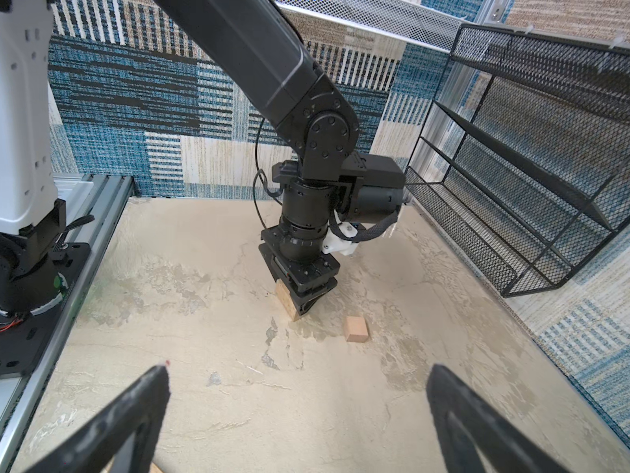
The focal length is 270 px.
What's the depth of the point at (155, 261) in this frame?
426 mm.
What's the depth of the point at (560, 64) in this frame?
442 mm.
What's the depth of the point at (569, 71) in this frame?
433 mm.
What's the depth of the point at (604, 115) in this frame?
328 mm.
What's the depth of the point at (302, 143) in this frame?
229 mm.
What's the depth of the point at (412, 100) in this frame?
660 mm.
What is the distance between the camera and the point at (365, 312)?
452 mm.
